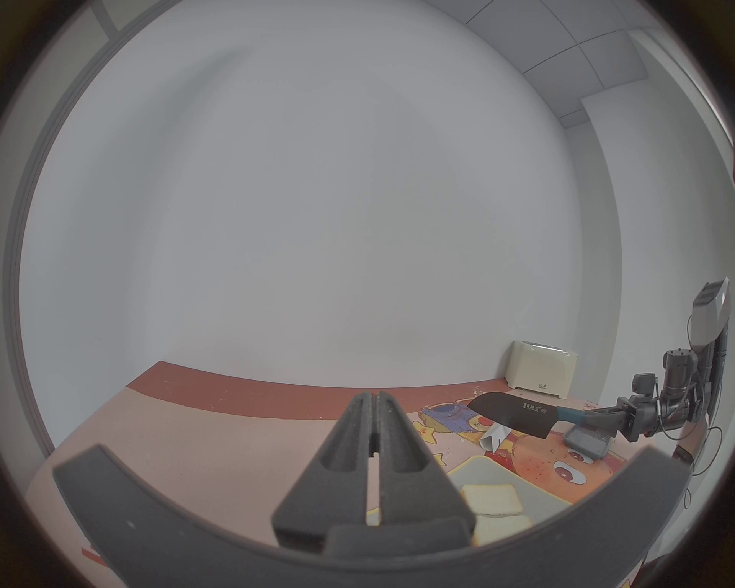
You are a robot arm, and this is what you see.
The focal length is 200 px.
[request] What's the depth of point (459, 368) in this frame, in cm? Answer in JSON.
[reply] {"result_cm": 55.1}
[request] What's the distance between point (248, 264) and point (346, 114), in cm? Answer in JSON.
[reply] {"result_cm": 42.3}
[request] Which is closer: point (539, 272), point (346, 114)? Answer in JSON.
[reply] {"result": "point (346, 114)"}
[request] What is the direct line distance between point (340, 188) and point (508, 456), in cm? Answer in JSON.
[reply] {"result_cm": 59.4}
